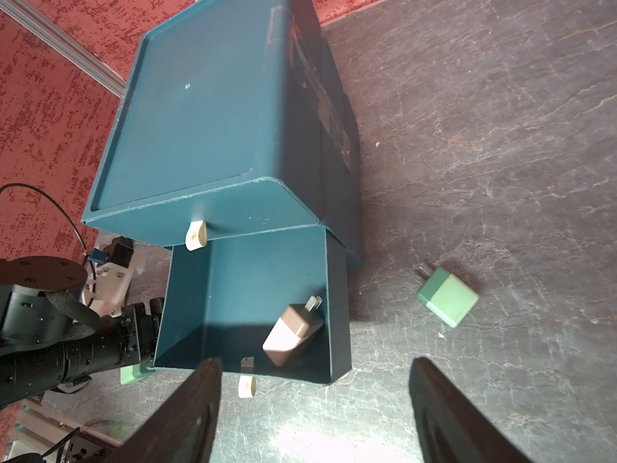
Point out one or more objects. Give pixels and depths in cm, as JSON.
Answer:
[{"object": "dark teal drawer", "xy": [206, 120], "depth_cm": 18.9}]

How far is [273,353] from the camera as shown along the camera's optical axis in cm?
22.7

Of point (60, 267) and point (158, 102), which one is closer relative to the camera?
point (158, 102)

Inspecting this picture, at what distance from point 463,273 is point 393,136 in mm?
198

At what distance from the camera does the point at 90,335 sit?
0.957 ft

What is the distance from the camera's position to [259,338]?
0.277 meters

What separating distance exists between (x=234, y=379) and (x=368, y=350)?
19.3 centimetres

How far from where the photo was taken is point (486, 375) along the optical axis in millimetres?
254

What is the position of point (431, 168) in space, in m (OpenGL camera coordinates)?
(0.161, 0.077, -0.335)

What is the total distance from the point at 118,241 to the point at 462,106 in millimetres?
647

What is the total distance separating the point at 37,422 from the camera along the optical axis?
509 millimetres

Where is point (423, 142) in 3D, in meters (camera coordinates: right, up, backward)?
(0.157, 0.113, -0.350)

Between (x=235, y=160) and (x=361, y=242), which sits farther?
(x=361, y=242)

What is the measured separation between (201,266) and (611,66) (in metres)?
0.516

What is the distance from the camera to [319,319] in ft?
0.795

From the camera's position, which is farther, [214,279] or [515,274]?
[214,279]

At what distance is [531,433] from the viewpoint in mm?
229

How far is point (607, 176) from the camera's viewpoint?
258mm
